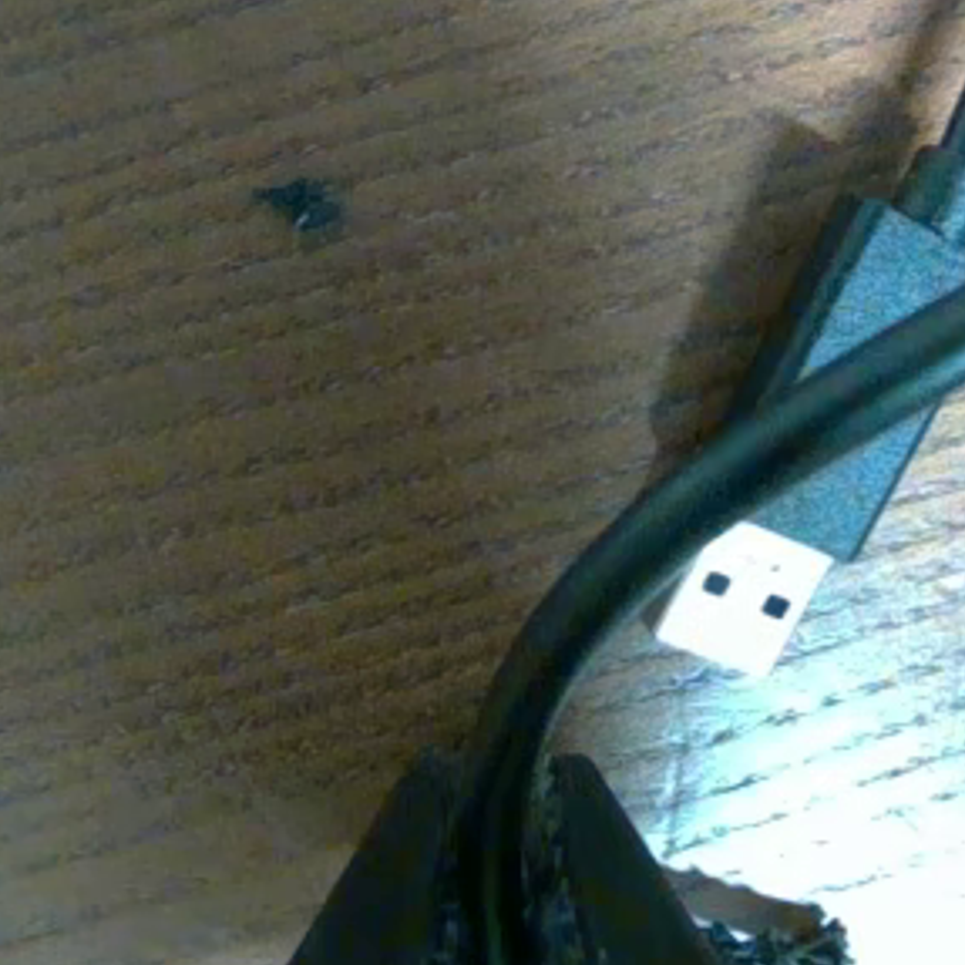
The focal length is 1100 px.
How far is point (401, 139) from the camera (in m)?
0.089
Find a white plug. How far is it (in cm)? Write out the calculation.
Location: (738, 603)
Endpoints: (707, 658), (776, 535)
Span in pixels = sqrt((776 - 707)**2 + (658 - 535)**2) = 141 px
Physical span ~ 1.2 cm
Distance = focal length * physical span / span in pixels = 1100 * 1.2 / 141 = 9.4 cm
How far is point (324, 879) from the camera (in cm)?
9.6
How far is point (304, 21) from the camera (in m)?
0.087
